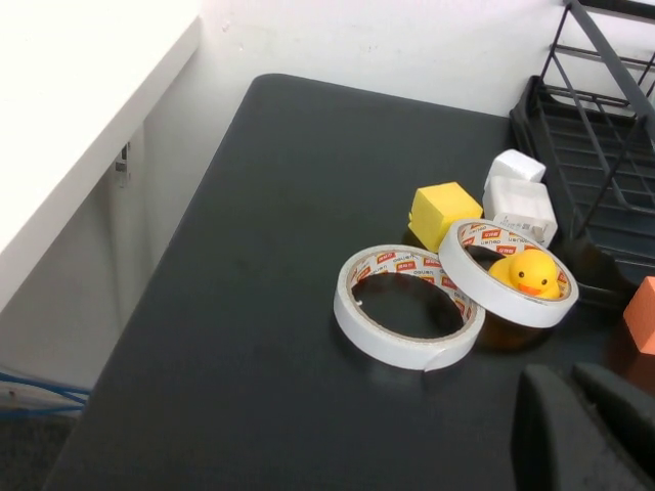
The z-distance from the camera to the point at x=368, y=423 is 33.5 centimeters.
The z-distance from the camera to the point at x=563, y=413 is 9.1 centimeters.
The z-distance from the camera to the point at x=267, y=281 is 41.3 centimeters.
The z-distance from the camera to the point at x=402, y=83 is 67.5 centimeters.
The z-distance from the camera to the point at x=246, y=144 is 55.1 centimeters.
